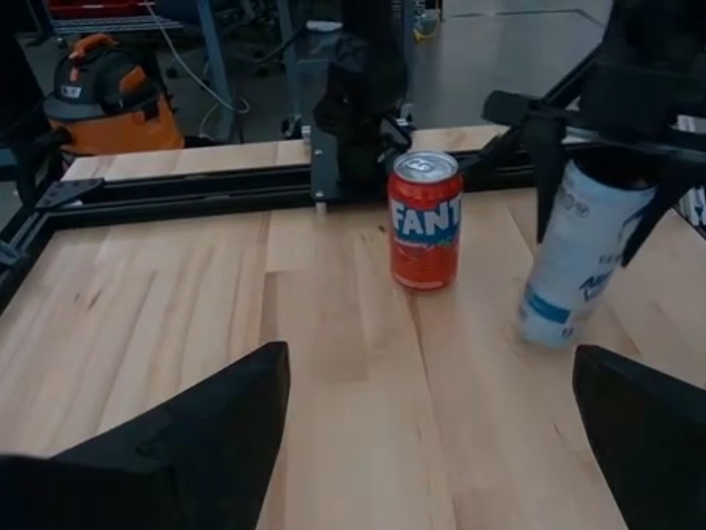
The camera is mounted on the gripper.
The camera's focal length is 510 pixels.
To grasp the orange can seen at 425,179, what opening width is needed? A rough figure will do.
2 inches

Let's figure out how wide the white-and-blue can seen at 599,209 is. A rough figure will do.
2 inches

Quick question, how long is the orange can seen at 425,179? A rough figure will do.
5 inches

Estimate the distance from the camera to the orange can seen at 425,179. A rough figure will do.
16 inches

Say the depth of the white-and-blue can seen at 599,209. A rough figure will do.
13 inches

